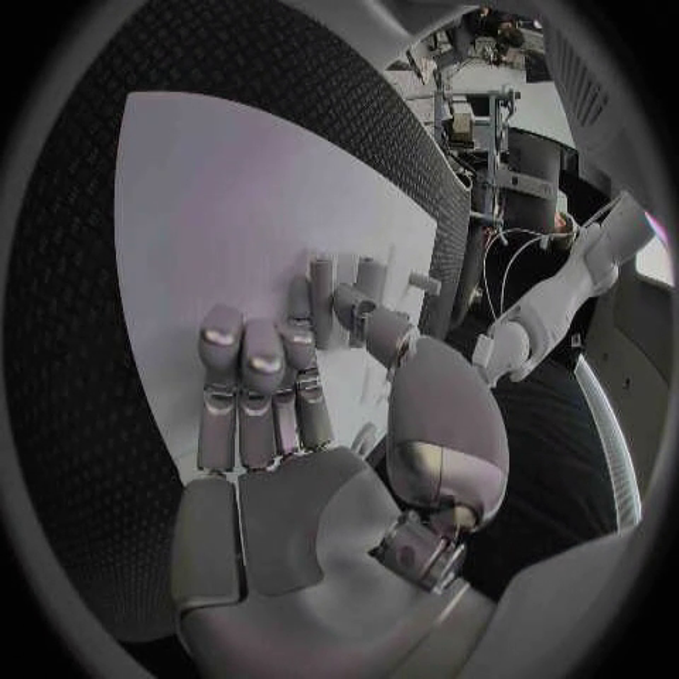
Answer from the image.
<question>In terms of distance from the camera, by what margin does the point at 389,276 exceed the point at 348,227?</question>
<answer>The extra depth of the point at 389,276 over the point at 348,227 is 6 centimeters.</answer>
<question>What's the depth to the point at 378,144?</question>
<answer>The distance between the lens and the point at 378,144 is 14 centimeters.</answer>
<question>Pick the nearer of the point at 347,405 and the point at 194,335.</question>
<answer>Of the point at 347,405 and the point at 194,335, the camera is closer to the point at 194,335.</answer>
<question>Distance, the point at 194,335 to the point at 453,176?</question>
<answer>The Euclidean distance from the point at 194,335 to the point at 453,176 measures 46 centimeters.</answer>
